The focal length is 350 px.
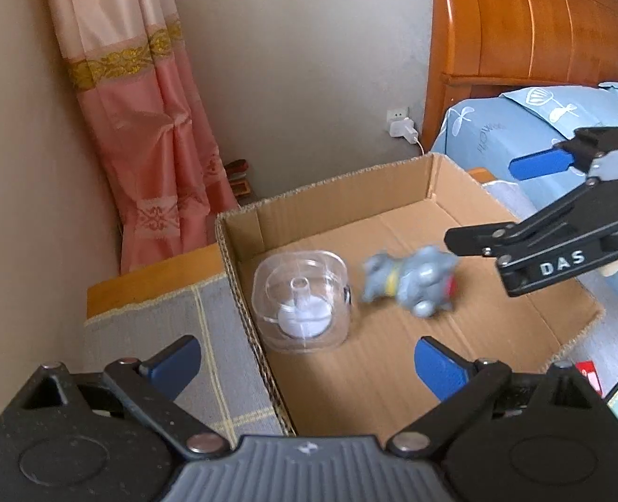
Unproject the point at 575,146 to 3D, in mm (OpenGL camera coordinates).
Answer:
(187, 74, -185)

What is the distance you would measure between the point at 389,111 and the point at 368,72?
0.547 ft

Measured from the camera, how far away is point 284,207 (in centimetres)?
32.6

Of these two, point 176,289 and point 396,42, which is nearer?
point 176,289

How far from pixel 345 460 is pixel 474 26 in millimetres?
1059

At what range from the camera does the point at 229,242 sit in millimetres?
305

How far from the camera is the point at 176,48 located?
543mm

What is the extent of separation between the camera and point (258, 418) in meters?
0.247

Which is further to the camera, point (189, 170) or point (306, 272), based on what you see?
point (189, 170)

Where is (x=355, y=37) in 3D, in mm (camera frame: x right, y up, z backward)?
(134, 615, -867)

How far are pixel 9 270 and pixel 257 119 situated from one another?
81.4 cm

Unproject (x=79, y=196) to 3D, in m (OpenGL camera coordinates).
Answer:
(-0.388, 0.093, -0.496)

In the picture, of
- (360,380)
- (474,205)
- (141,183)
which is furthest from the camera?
(141,183)

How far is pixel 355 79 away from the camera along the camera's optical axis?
96.2cm

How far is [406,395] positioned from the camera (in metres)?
0.238

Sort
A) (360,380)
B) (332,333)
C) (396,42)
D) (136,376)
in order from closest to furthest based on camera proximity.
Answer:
(136,376), (360,380), (332,333), (396,42)

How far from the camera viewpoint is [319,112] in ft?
3.295

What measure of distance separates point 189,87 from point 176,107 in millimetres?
102

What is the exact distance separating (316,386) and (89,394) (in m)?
0.194

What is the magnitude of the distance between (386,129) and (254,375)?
1042 mm

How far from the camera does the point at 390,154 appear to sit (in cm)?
119.8

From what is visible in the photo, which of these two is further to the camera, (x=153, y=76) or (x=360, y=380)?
(x=153, y=76)

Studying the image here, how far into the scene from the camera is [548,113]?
757 mm
